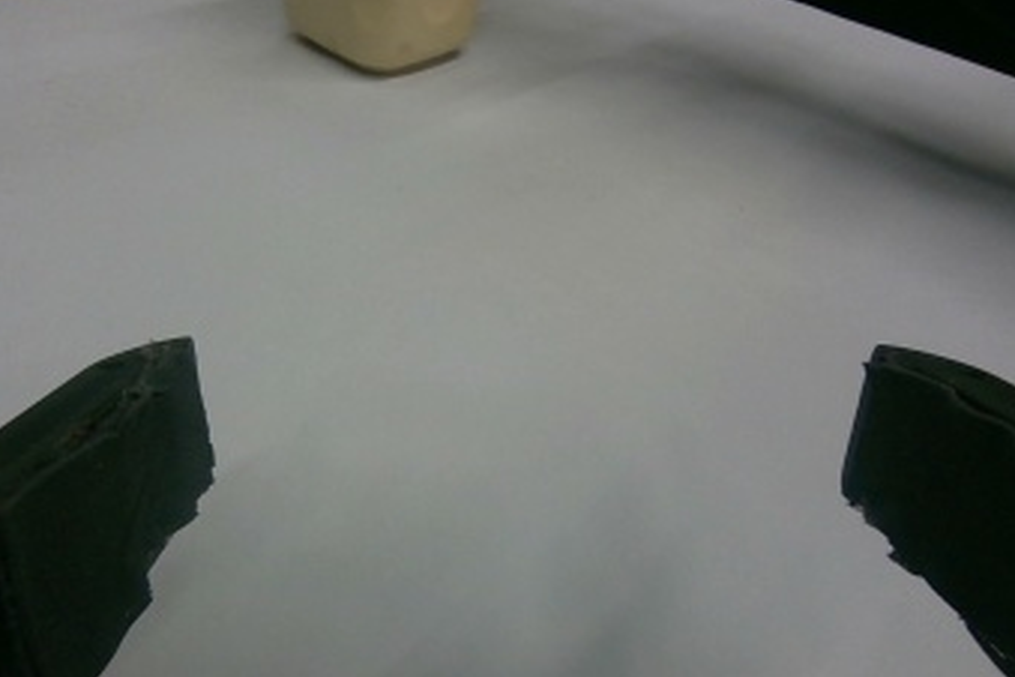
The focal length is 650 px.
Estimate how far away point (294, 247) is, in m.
0.23
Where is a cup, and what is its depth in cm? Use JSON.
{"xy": [384, 19], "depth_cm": 30.6}
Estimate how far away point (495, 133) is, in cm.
30.5
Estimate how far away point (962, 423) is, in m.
0.07
